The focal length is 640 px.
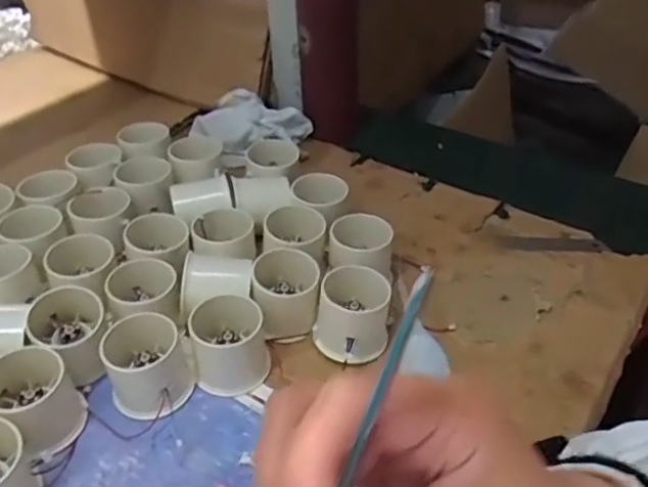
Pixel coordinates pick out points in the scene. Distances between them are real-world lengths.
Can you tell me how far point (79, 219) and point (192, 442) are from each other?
21.8 centimetres

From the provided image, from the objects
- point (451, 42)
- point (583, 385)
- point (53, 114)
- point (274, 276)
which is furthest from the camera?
point (451, 42)

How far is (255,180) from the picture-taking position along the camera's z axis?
56.6 centimetres

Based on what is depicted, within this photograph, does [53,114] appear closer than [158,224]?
No

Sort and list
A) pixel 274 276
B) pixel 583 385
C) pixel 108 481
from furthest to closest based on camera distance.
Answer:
pixel 274 276
pixel 583 385
pixel 108 481

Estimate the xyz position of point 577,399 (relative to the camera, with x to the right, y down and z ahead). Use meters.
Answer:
(0.178, 0.109, 0.446)

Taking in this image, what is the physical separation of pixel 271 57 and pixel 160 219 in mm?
280

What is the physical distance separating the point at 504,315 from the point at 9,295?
381mm

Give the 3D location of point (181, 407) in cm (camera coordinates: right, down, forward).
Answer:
(-9.8, 11.3, 43.9)

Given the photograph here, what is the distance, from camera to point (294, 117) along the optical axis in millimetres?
701

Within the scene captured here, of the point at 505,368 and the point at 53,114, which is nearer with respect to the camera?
the point at 505,368

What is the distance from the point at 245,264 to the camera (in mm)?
492

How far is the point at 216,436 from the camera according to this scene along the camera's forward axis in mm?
425

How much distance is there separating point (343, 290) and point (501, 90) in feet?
2.537

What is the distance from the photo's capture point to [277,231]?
1.779 feet

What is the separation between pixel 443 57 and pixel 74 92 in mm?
746

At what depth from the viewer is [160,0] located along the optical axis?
75.6cm

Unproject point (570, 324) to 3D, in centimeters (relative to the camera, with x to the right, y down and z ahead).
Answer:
(19.4, 6.4, 50.0)

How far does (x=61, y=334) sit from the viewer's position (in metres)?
0.451

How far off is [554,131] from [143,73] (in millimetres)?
886

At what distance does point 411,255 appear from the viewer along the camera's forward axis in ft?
1.860

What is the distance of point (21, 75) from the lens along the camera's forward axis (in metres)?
0.857

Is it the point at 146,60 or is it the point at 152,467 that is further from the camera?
the point at 146,60
